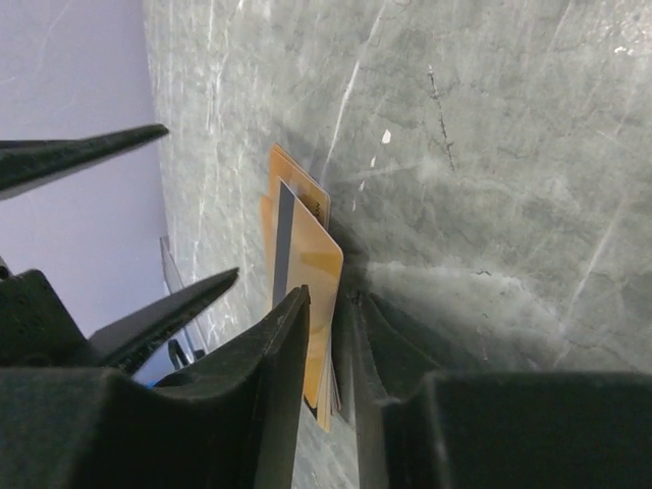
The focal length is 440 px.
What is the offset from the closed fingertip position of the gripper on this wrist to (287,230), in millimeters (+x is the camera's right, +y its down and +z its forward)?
(-17, -24, 34)

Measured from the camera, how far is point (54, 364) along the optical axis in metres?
0.18

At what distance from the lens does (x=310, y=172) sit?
0.559ft

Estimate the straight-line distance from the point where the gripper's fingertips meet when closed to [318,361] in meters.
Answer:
0.04

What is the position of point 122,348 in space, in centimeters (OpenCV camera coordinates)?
(-7.4, 3.8, 16.5)

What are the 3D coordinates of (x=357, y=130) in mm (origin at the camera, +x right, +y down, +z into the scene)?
(10, -35, 136)

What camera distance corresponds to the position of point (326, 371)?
177 millimetres

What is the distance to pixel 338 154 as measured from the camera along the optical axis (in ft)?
0.49

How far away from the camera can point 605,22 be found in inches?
2.62

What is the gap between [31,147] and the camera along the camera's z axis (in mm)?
147

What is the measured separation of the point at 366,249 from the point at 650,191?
88 mm

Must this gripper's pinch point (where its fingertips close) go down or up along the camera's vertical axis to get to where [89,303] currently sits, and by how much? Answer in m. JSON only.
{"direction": "down", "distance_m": 0.063}

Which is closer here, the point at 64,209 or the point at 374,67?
the point at 374,67

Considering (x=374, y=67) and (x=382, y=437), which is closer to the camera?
(x=382, y=437)

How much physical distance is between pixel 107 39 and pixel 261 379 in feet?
1.60

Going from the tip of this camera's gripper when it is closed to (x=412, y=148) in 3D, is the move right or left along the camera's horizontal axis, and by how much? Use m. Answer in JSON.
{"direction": "right", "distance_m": 0.021}

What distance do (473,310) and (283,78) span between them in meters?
0.12

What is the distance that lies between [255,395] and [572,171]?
6.6 cm

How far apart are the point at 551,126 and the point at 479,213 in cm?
2.5

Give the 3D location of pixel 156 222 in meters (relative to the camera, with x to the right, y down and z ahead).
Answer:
(-0.224, -0.029, 0.597)

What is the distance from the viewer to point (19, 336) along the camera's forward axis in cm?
17.4

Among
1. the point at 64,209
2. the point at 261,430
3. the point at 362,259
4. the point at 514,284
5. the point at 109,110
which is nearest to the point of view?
the point at 261,430

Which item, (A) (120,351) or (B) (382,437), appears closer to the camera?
(B) (382,437)

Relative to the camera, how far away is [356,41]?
12.7cm

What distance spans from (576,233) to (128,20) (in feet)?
1.63

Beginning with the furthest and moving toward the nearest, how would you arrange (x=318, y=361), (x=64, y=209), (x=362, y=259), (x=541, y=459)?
(x=64, y=209) → (x=318, y=361) → (x=362, y=259) → (x=541, y=459)

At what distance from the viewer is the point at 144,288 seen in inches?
25.87
